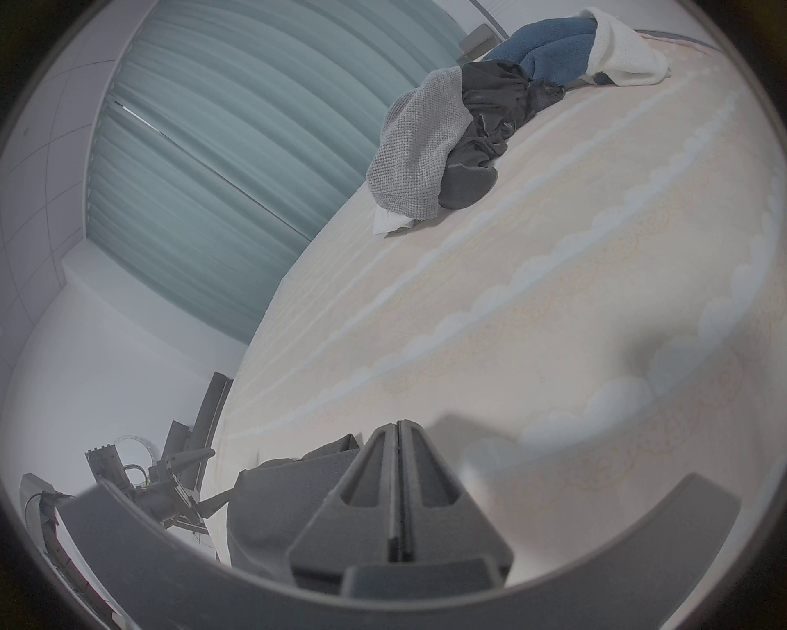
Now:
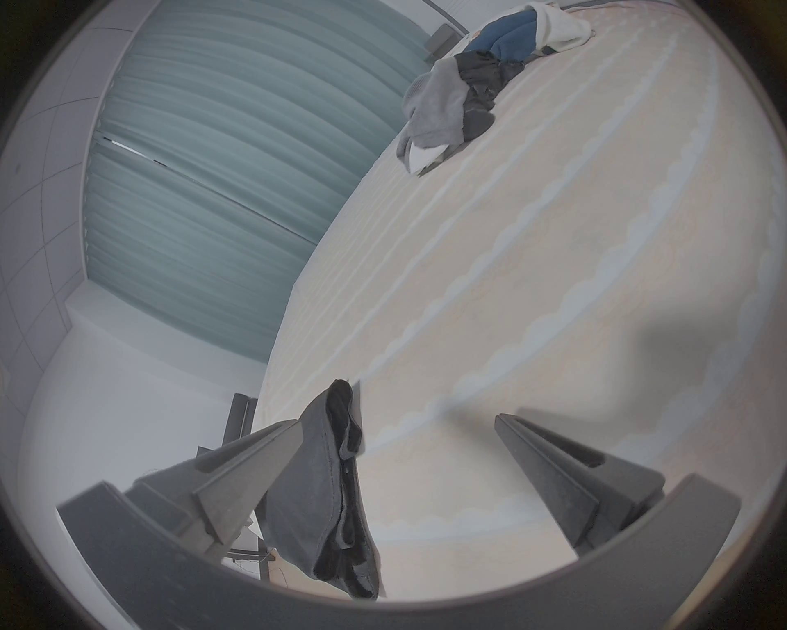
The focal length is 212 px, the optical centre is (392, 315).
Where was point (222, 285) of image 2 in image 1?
[215, 266]
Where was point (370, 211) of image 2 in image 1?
[343, 247]
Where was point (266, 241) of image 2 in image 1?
[261, 229]
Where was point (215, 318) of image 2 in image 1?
[205, 296]
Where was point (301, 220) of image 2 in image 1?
[299, 214]
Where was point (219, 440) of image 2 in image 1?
[193, 416]
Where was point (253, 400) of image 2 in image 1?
[231, 381]
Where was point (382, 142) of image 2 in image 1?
hidden
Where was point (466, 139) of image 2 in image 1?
[444, 210]
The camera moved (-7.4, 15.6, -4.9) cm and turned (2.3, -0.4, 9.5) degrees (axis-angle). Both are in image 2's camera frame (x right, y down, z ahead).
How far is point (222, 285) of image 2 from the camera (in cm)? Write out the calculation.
In image 1: (215, 266)
Lens distortion: too large to triangulate
Depth ≈ 156.4 cm
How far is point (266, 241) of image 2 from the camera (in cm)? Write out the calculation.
In image 1: (261, 229)
Lens distortion: too large to triangulate
Depth ≈ 143.2 cm
